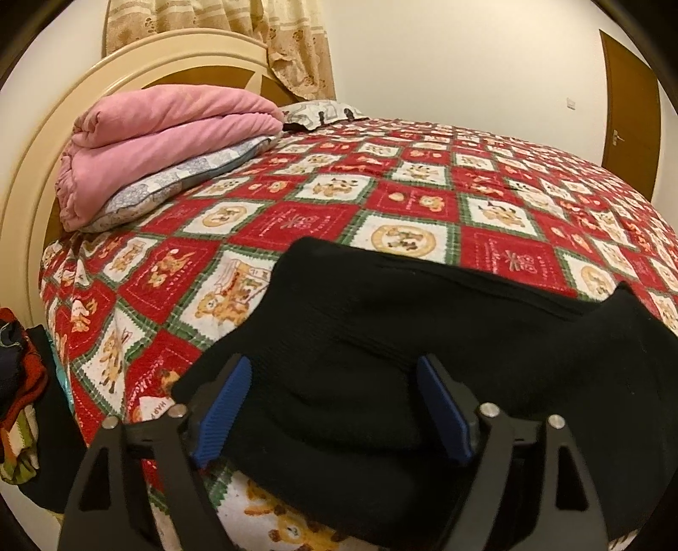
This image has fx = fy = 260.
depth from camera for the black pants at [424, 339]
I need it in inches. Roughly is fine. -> From the viewpoint of this photo, the black pants at [424, 339] is 4 inches away.
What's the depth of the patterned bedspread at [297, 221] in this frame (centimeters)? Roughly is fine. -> The patterned bedspread at [297, 221] sits 24 centimeters from the camera.
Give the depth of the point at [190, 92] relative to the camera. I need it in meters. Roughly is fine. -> Along the camera's viewing axis, the point at [190, 92] is 0.34 meters out.
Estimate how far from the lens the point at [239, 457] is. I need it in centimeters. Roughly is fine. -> The camera is separated from the point at [239, 457] by 9 centimeters.
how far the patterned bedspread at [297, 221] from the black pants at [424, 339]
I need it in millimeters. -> The Euclidean distance from the patterned bedspread at [297, 221] to the black pants at [424, 339] measures 173 millimeters.
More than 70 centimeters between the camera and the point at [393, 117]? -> yes
